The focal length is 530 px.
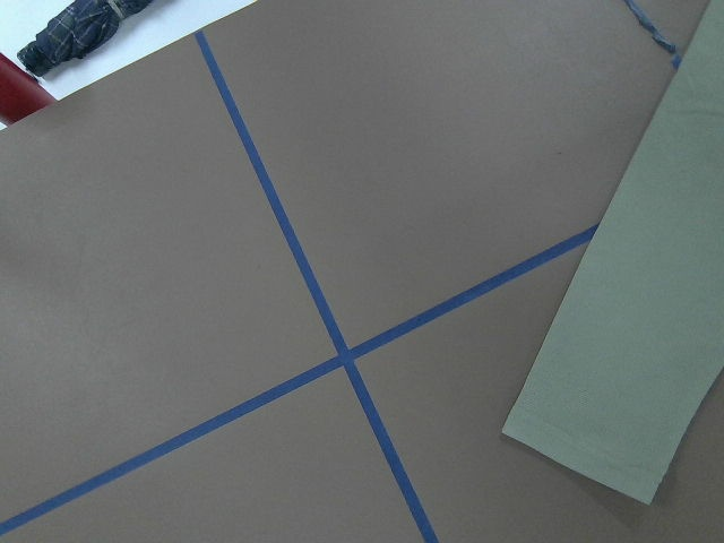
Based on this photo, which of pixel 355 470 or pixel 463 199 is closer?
pixel 355 470

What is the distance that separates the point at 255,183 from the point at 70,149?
211mm

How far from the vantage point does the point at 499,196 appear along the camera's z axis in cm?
48.2

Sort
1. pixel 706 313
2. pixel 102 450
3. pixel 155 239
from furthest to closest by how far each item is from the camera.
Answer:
1. pixel 155 239
2. pixel 102 450
3. pixel 706 313

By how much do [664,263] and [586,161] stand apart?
112 millimetres

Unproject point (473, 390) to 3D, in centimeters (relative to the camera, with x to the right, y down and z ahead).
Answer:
(9.3, 9.7, 44.0)

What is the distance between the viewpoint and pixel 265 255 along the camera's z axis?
1.625 ft

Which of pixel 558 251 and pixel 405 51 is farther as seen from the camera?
pixel 405 51

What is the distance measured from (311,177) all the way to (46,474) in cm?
36.1

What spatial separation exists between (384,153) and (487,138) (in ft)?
0.322

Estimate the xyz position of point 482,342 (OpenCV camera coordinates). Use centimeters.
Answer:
(10.2, 5.8, 44.9)

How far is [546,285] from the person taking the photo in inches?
17.91

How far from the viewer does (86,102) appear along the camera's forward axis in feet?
1.864

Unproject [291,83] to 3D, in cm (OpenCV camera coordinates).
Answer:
(-7.3, -19.7, 54.2)

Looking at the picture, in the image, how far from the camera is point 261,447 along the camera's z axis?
1.476ft

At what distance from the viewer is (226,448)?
1.487 ft

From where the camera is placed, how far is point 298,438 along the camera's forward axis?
0.448 m

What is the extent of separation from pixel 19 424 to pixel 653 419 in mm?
551

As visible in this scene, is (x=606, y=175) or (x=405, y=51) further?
(x=405, y=51)

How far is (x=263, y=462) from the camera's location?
1.465 ft

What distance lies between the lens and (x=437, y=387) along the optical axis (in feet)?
1.457

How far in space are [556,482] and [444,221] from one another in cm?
23.6

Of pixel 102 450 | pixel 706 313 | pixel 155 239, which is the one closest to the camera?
pixel 706 313
